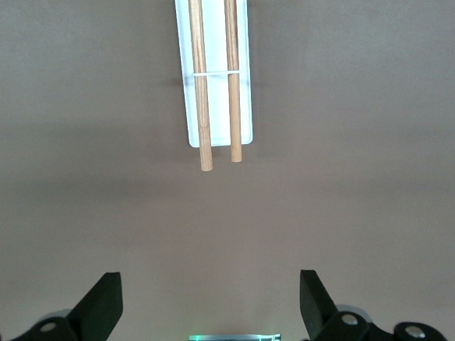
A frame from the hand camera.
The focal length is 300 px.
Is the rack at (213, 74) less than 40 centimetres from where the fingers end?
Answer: Yes
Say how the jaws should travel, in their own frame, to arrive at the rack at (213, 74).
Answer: Left by 1.1 centimetres, up by 14.9 centimetres, forward by 20.3 centimetres
